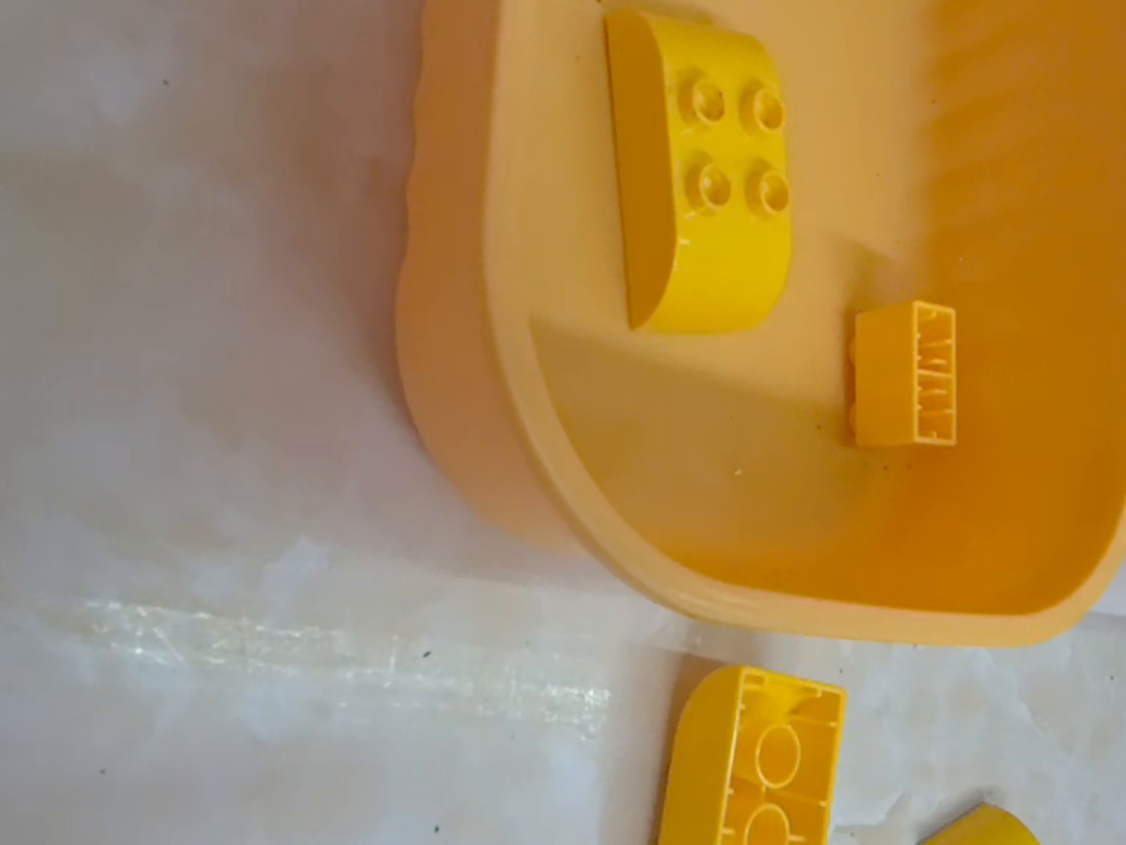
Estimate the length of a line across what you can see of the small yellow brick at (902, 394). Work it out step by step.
Actual span ≈ 3.3 cm
Edge pixels: (902, 302), (902, 446)
Span in the image = 446 − 302 = 144 px
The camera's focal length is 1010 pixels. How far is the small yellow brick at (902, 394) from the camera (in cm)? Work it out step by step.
Depth = focal length × actual span ÷ span in the image = 1010 × 3.3 ÷ 144 = 23.1 cm
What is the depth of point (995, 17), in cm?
26.2
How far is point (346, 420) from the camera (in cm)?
18.7
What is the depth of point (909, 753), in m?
0.273
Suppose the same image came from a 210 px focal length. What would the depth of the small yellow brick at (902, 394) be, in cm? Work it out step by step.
Depth = focal length × actual span ÷ span in the image = 210 × 3.3 ÷ 144 = 4.8 cm
